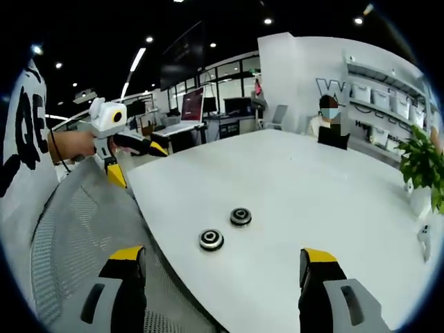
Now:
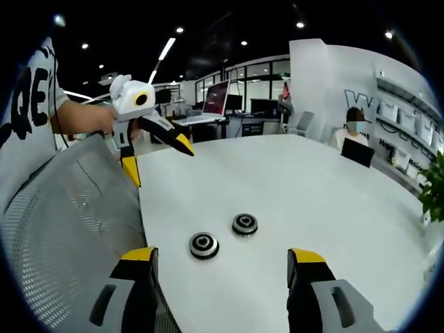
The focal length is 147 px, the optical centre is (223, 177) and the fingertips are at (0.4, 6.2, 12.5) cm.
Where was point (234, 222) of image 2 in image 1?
[231, 216]
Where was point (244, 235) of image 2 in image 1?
[241, 226]
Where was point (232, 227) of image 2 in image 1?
[230, 221]
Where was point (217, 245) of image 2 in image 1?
[222, 237]
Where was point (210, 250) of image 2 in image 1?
[217, 243]
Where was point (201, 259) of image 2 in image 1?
[210, 251]
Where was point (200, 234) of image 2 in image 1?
[206, 231]
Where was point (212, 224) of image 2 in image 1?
[212, 220]
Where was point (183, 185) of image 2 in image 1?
[177, 191]
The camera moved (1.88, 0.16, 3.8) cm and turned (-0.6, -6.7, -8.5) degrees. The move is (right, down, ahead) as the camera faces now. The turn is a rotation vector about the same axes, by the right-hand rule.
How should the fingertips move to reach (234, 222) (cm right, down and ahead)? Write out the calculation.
Same point in image 1: (231, 216)
Lens distortion: small
With the camera's turn undone = (231, 216) rotated by (0.6, 6.7, 8.5) degrees = (242, 217)
Parallax in x = 242 - 234 = 8 px, too small to triangulate
Depth ≈ 23.6 cm
Right of the camera ≈ 2.0 cm
Down from the camera ≈ 7.5 cm
Offset = (right, down, depth) - fingertips = (2.0, 7.5, 23.6) - (0.4, 6.2, 12.5) = (1.6, 1.3, 11.1) cm
Between the fingers? no
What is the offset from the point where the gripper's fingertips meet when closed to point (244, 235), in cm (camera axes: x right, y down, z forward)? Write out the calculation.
Same point in image 1: (241, 226)
Lens distortion: small
With the camera's turn undone = (241, 226) rotated by (0.6, 6.7, 8.5) degrees = (251, 229)
Parallax in x = 251 - 244 = 7 px, too small to triangulate
Depth ≈ 22.5 cm
Right of the camera ≈ 3.5 cm
Down from the camera ≈ 9.5 cm
Offset = (right, down, depth) - fingertips = (3.5, 9.5, 22.5) - (0.4, 6.2, 12.5) = (3.1, 3.3, 10.0) cm
Between the fingers? no
